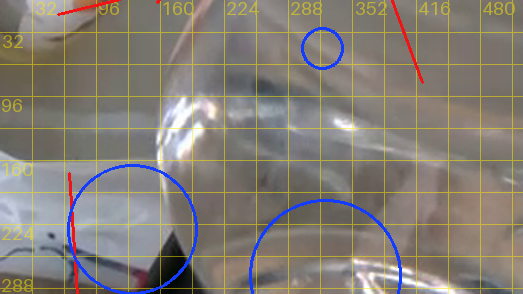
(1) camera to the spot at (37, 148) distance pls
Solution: Around 26.6 centimetres.
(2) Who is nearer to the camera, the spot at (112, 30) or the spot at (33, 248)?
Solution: The spot at (33, 248) is closest.
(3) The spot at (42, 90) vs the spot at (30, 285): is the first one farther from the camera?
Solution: Yes
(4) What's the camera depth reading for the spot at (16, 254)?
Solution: The camera is 21.5 centimetres from the spot at (16, 254).
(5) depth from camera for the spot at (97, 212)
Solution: Somewhere near 21.5 centimetres.
